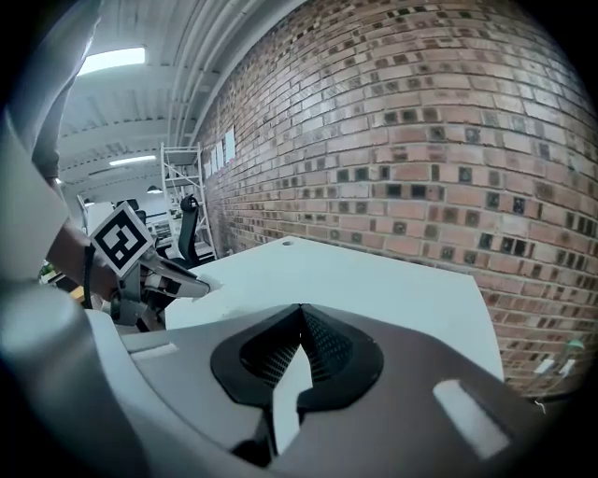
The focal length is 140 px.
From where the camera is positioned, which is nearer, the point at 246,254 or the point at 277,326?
the point at 277,326

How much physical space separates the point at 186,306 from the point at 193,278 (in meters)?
0.143

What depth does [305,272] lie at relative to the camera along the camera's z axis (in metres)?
0.406

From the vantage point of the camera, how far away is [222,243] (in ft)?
5.923

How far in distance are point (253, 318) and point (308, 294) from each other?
5.22 inches

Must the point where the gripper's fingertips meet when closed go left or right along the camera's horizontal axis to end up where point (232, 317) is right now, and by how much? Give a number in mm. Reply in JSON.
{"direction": "left", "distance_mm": 132}

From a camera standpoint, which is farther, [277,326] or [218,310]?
[218,310]

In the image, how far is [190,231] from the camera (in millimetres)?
1115

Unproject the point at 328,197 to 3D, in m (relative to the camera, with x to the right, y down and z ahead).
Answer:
(0.113, -0.163, 0.571)

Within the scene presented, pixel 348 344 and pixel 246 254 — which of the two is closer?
pixel 348 344

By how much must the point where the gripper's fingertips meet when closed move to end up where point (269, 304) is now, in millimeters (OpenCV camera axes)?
(-61, 95, 175)

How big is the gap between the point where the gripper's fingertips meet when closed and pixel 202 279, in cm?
20.2

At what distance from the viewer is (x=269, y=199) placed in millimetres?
845

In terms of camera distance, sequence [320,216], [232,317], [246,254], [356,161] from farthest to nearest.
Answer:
[320,216] > [246,254] > [356,161] > [232,317]

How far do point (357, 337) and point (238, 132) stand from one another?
4.466ft

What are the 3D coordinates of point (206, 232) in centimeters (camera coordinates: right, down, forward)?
(-167.2, -5.9, 222.8)

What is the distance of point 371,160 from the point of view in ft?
1.369

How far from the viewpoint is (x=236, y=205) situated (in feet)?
3.934

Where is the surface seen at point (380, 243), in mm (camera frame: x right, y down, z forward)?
(286, 25, 468)

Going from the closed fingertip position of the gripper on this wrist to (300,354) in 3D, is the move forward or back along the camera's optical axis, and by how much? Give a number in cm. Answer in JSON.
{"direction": "forward", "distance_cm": 6.7}

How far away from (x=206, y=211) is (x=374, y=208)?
2519 millimetres

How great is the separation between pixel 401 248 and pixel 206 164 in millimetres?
2455

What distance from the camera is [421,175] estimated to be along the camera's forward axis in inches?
12.82

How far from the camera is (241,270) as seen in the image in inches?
16.95

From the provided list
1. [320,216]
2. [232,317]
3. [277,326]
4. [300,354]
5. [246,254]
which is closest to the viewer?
[277,326]

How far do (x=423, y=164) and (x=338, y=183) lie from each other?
30.3cm

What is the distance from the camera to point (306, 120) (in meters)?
0.535
